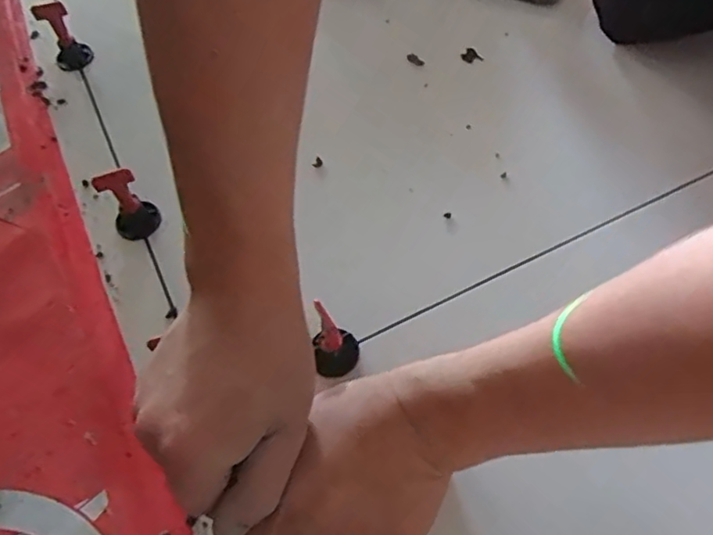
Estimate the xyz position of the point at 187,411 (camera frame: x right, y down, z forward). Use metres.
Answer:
(-0.071, 0.061, 0.260)

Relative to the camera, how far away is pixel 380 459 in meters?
0.293

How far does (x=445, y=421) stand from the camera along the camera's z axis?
0.282 metres

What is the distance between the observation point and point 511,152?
0.450 meters

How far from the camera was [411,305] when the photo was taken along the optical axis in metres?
0.389

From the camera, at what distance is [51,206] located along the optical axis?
1.428 feet

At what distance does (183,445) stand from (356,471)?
0.267 ft

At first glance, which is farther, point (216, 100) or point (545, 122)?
point (545, 122)

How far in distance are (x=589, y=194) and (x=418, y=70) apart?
0.169 metres

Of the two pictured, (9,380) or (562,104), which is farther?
(562,104)

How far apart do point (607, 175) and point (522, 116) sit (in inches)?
3.10

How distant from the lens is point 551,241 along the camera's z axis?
16.07 inches

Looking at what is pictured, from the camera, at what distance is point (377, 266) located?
40.4 centimetres

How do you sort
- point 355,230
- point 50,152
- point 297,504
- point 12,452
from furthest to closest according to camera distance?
point 50,152, point 355,230, point 12,452, point 297,504

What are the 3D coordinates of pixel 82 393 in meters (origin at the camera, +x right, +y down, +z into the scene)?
(-0.162, 0.074, 0.366)

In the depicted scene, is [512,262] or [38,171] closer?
[512,262]

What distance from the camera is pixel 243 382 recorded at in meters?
0.266

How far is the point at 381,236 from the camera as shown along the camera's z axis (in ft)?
1.365

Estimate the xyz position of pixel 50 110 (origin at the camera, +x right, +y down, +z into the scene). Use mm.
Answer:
(-246, -126, 495)

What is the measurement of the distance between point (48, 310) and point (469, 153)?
0.305 meters

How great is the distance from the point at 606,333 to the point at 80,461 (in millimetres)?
283

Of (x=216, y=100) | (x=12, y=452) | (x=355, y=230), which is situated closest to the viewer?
(x=216, y=100)

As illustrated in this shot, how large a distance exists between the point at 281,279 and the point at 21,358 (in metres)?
0.206
